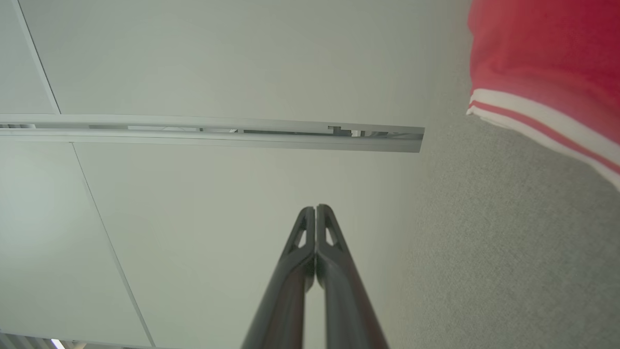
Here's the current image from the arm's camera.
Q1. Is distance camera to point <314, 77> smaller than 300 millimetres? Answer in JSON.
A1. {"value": false}

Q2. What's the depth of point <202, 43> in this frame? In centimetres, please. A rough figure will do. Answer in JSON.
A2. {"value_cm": 65}

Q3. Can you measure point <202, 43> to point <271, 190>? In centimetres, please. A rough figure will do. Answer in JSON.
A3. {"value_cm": 43}

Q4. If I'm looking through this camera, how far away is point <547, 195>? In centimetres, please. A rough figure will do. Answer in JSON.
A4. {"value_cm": 16}

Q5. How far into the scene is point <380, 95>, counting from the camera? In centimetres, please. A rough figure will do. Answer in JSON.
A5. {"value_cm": 66}

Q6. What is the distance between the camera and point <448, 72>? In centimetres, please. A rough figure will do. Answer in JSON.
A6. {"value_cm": 33}

